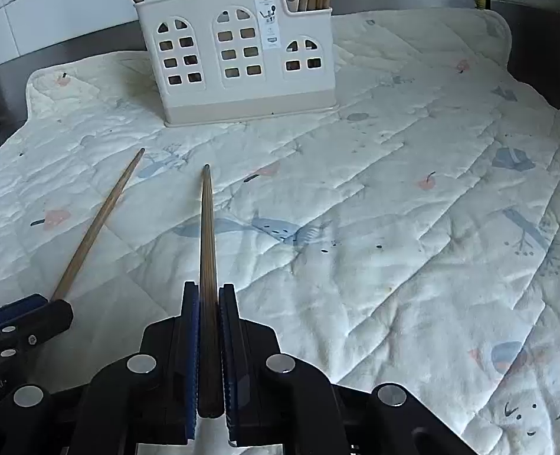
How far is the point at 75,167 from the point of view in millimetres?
323

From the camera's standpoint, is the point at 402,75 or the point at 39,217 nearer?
the point at 39,217

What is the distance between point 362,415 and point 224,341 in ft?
0.13

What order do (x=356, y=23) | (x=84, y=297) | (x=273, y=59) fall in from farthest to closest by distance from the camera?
(x=356, y=23)
(x=273, y=59)
(x=84, y=297)

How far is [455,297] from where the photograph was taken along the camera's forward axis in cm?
17.4

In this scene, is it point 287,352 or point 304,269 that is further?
point 304,269

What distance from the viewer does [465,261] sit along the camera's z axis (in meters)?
0.19

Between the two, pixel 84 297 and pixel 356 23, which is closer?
pixel 84 297

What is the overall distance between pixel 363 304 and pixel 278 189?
115 mm

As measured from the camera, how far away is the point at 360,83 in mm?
425

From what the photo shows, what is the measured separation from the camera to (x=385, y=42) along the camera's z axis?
0.44 metres

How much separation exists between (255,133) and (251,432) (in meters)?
0.30

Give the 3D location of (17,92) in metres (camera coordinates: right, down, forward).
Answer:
(-0.476, -0.250, 0.510)

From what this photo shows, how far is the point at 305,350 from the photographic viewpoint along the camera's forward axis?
0.528 ft

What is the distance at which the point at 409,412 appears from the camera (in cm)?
6.9

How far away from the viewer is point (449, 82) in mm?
415

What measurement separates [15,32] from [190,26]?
42.8cm

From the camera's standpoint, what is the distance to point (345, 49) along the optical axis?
457 mm

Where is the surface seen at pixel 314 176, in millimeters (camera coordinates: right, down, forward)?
(27, -37, 270)

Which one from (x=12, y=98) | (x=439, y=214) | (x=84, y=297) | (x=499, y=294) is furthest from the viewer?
(x=12, y=98)

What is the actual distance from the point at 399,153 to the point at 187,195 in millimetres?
176

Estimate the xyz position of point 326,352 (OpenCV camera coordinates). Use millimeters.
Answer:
(23, 57, 160)

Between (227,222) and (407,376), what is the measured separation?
0.15m
